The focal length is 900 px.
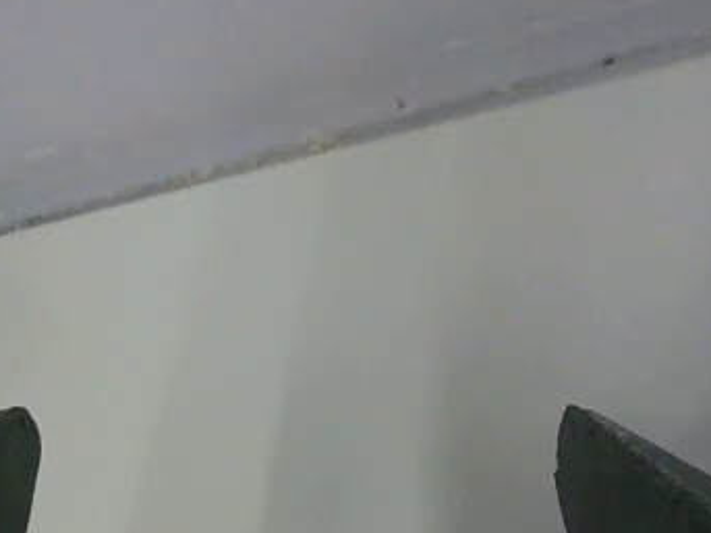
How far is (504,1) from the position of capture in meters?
0.225

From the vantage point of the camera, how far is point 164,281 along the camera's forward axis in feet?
0.932

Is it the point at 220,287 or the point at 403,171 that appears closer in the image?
the point at 403,171

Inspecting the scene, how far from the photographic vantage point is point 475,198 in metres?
0.224

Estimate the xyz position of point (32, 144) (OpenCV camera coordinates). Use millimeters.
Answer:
(-119, -45, 325)

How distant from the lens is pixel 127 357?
0.913 feet

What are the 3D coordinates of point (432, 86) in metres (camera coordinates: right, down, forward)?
(0.020, -0.049, 0.250)

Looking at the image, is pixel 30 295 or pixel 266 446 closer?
pixel 266 446

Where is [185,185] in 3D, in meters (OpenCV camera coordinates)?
(-0.058, -0.027, 0.305)

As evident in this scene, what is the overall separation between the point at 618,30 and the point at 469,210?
0.179 ft

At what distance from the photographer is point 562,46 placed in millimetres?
228

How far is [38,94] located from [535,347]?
0.191 m

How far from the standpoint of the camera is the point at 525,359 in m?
0.195

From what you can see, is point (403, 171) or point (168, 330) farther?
point (168, 330)

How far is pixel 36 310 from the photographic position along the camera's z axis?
32.2 centimetres

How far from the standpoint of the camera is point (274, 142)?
286 millimetres

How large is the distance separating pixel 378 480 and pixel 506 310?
0.159 ft

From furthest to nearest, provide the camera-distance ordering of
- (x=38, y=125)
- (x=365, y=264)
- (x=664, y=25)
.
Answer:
(x=38, y=125) → (x=365, y=264) → (x=664, y=25)

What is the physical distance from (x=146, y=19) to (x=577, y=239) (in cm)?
13.5

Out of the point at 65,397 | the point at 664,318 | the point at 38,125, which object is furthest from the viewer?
the point at 38,125

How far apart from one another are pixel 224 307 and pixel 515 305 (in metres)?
0.094

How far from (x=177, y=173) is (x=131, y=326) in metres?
0.061

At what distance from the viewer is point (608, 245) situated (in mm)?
196
